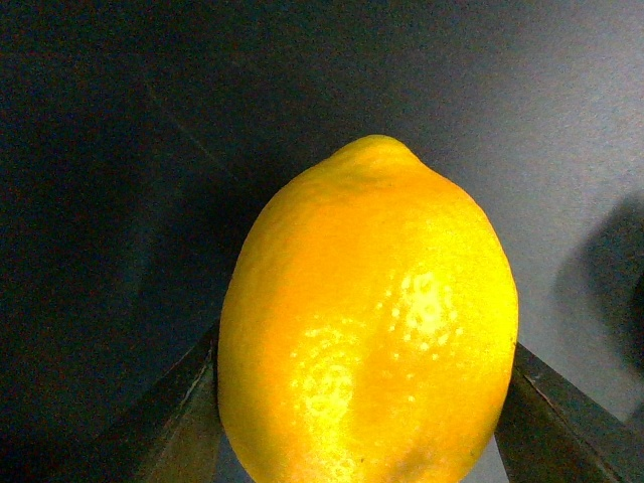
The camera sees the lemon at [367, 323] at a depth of 6.4cm.
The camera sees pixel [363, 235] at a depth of 6.6cm.
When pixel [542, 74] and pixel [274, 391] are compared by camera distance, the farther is pixel [542, 74].
